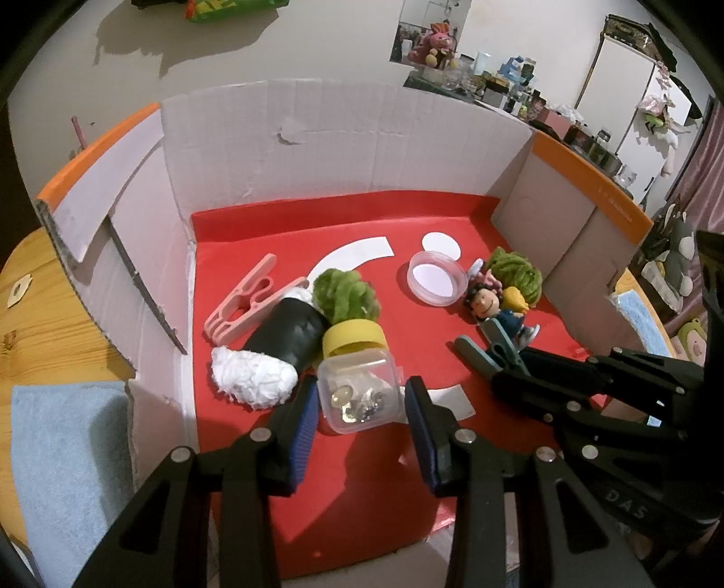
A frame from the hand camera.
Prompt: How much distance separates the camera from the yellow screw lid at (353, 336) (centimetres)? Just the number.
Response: 11.7

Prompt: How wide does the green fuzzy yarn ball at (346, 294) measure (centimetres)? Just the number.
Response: 3.1

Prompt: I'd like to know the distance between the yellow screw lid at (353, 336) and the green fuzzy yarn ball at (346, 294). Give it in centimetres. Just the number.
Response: 2.1

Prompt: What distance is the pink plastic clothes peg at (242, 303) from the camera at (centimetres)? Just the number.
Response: 14.2

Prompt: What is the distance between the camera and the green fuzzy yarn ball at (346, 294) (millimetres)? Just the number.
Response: 126

